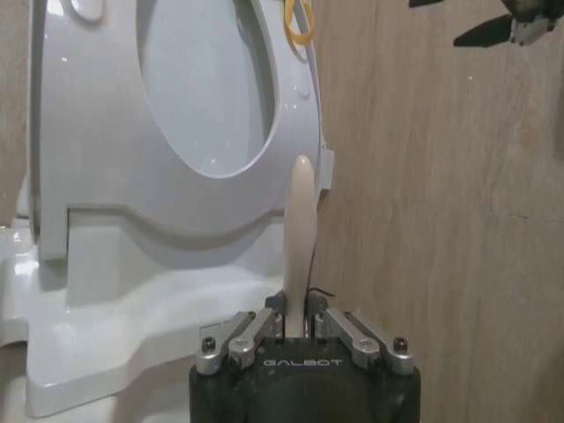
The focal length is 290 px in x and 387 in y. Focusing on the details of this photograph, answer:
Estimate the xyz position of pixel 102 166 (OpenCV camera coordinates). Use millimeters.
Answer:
(-200, -41, 313)

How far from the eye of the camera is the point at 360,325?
0.15 m

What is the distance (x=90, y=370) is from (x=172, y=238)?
0.486 feet

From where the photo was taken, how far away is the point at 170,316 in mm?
374

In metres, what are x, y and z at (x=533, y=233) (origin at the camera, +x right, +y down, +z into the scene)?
(0.425, 0.022, 0.481)

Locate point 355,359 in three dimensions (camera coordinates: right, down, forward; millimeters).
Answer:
(30, 46, 122)

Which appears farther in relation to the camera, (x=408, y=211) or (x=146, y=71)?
(x=408, y=211)

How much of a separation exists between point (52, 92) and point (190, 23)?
0.725 ft

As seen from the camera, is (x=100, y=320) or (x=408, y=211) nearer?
(x=100, y=320)

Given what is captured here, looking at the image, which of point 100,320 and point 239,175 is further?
point 239,175

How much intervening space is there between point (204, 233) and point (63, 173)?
17.4cm

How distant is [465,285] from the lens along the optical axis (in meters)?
0.56

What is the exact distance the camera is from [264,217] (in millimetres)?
478

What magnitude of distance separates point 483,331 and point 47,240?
68.8 cm

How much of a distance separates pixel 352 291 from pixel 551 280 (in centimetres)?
40.7

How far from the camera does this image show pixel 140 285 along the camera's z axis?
1.227 ft

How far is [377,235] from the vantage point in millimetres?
722

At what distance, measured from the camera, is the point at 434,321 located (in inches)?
23.77

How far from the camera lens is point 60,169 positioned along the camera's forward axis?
0.959 feet

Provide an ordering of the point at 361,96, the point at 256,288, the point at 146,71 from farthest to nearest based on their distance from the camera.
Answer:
the point at 361,96, the point at 256,288, the point at 146,71

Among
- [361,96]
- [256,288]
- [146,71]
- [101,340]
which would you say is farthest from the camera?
[361,96]

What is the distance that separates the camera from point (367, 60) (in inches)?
30.27

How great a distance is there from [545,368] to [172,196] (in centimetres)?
61.7
